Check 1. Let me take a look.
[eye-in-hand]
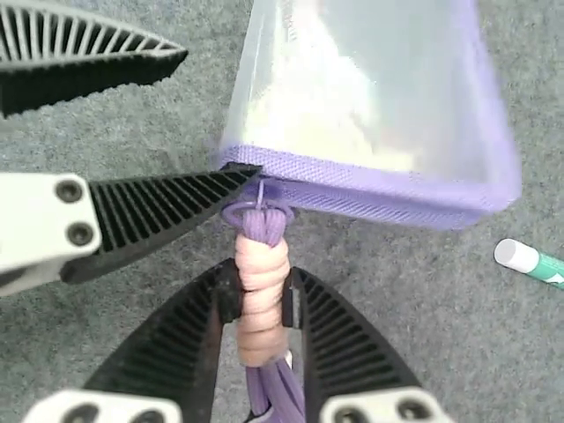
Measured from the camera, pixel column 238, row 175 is 5 in away.
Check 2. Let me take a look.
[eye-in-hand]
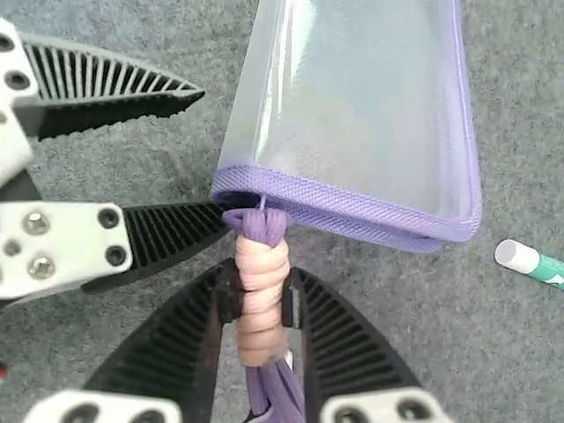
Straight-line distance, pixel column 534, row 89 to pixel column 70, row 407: 13 in.
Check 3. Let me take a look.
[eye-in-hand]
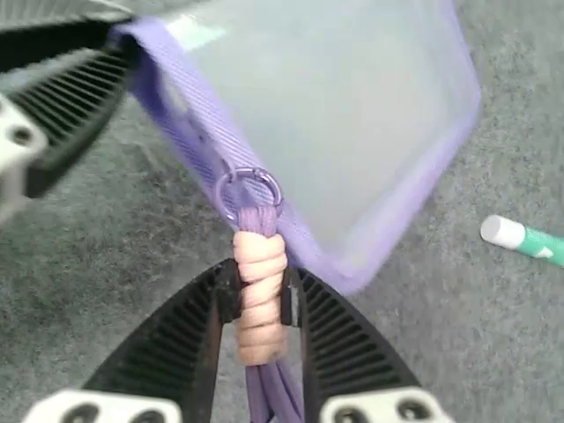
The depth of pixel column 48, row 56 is 5 in.
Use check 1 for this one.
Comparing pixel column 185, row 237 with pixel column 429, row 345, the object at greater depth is pixel column 429, row 345.
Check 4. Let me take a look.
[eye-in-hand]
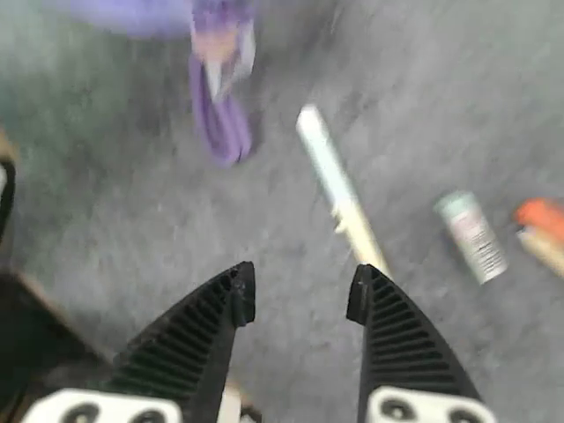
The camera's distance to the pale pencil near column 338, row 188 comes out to 10 in.
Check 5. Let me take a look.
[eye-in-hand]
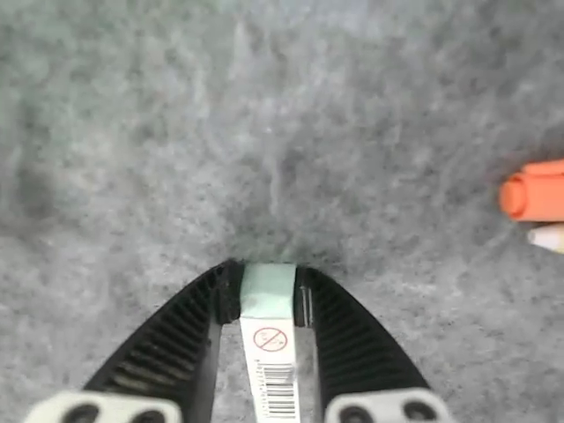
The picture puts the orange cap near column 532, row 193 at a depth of 4 in.
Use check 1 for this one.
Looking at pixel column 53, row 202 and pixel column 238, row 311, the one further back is pixel column 238, row 311.
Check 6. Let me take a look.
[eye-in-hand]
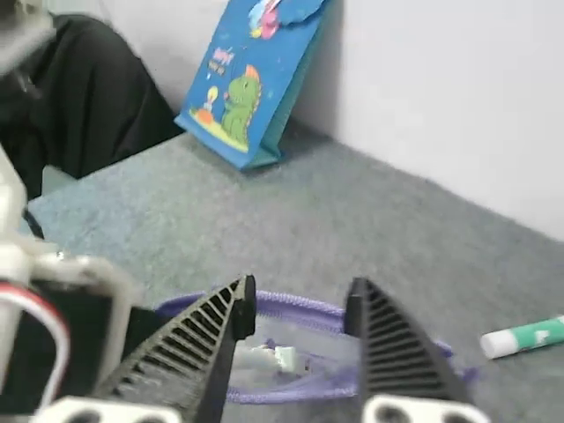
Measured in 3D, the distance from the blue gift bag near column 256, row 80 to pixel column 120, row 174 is 9 in.
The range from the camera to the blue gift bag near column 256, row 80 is 22 in.
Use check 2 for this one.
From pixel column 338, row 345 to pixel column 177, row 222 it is 3 in.
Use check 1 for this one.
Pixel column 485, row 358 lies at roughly 12 in from the camera.
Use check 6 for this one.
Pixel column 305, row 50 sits 20 in from the camera.
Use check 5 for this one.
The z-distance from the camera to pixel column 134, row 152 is 4 in.
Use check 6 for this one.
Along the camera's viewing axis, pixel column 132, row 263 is 17 in out.
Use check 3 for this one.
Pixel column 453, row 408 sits 12 in from the camera.
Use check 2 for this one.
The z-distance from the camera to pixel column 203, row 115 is 10 in.
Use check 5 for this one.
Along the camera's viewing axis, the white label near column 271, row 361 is 5 in out.
